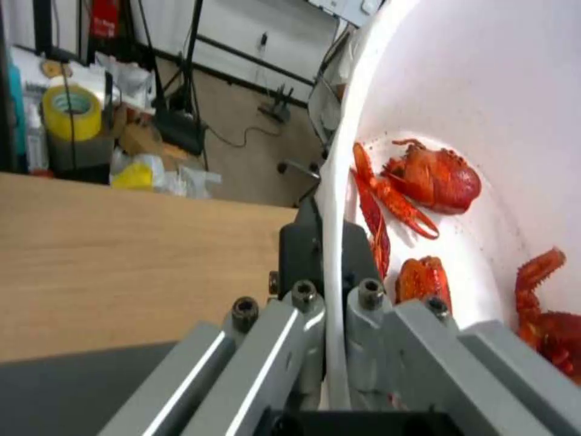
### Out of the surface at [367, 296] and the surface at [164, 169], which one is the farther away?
The surface at [164, 169]

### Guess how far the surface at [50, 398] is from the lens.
36.7 cm

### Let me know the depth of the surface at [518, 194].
21.9 cm

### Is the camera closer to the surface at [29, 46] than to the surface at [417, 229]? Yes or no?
No

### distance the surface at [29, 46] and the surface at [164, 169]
77.3 cm

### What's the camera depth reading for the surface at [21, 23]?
97.1 cm

